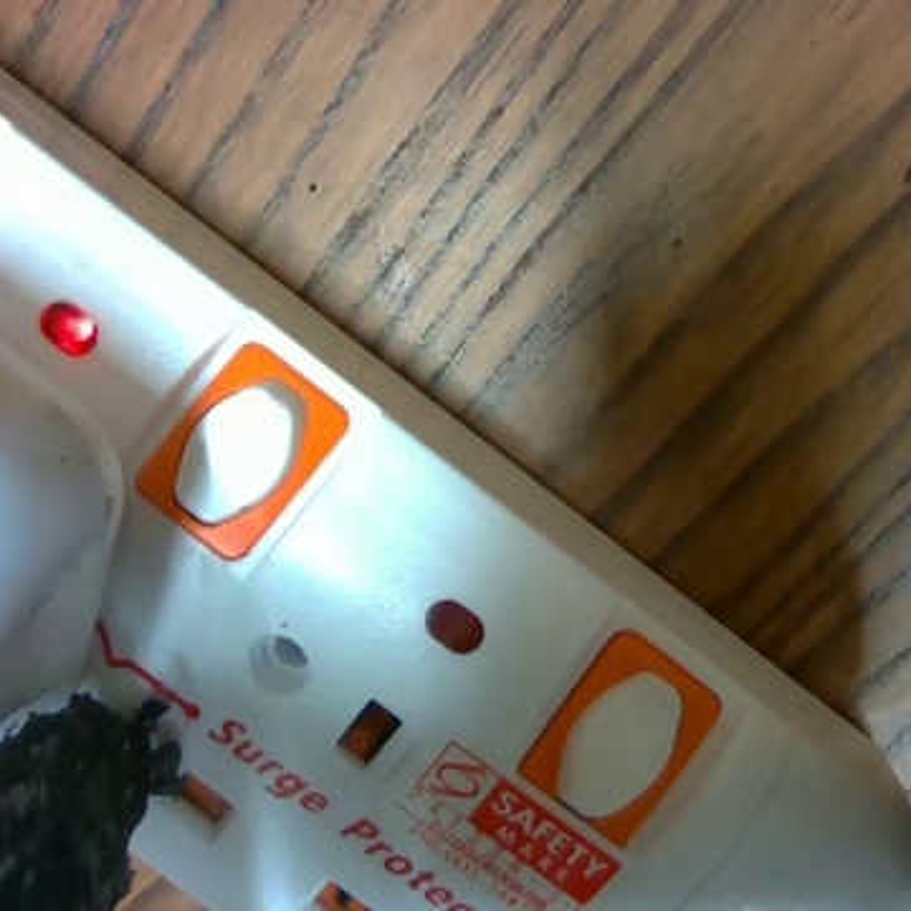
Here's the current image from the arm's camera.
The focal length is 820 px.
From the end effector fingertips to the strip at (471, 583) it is 21mm.
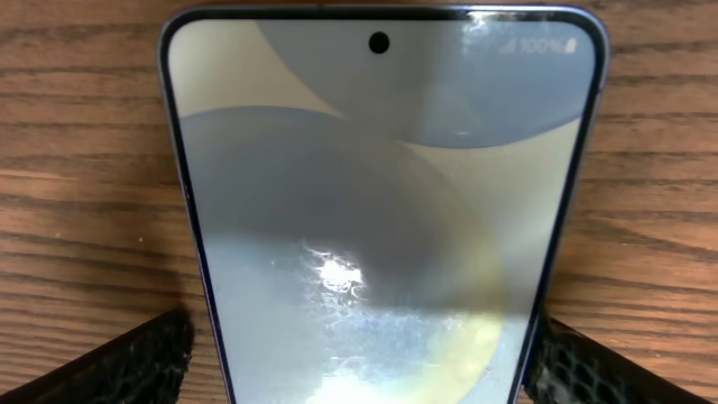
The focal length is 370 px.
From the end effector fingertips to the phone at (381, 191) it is 44mm.
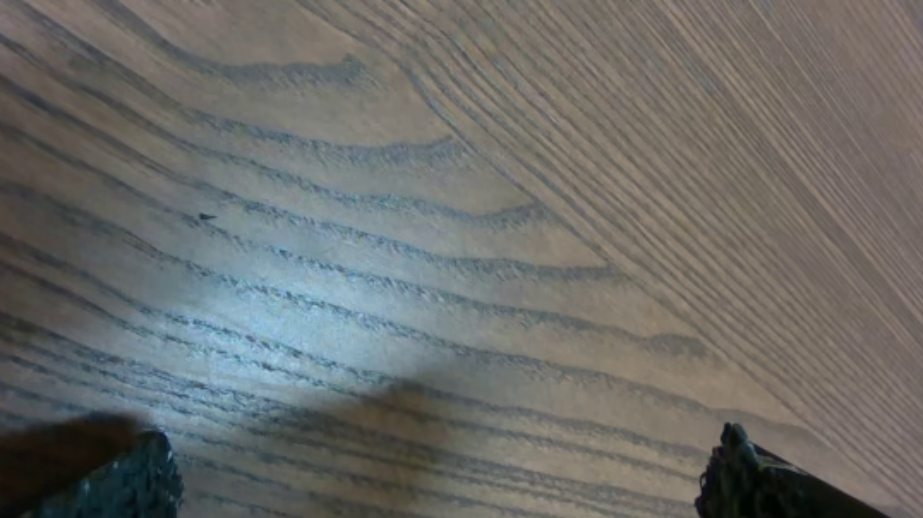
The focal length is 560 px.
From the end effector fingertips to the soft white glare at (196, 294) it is 58mm.
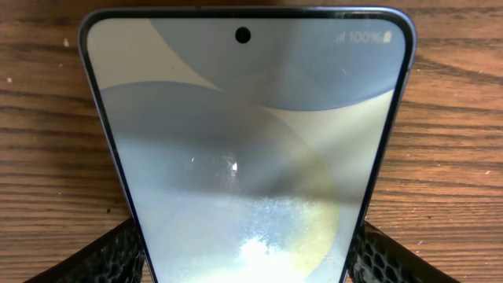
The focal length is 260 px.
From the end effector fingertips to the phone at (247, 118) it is 49mm.
